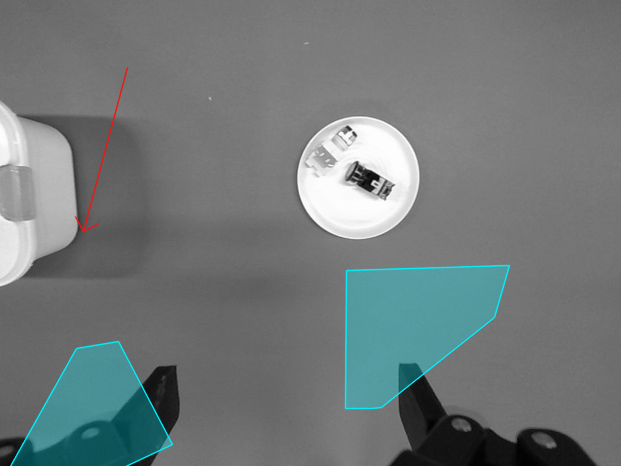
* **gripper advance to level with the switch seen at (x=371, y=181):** 41 cm
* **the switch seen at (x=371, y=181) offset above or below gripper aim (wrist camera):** up: 9 cm
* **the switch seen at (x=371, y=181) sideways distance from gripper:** right: 10 cm
